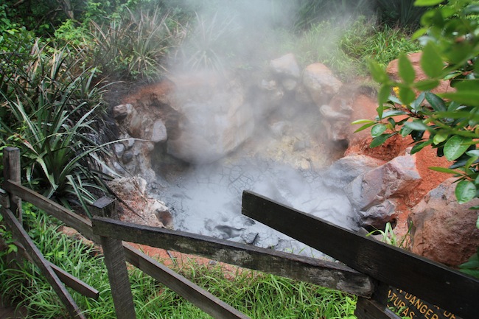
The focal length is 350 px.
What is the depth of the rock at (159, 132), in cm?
526.6
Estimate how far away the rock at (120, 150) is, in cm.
450.8
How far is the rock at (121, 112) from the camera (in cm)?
471.1
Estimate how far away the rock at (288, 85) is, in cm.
621.1
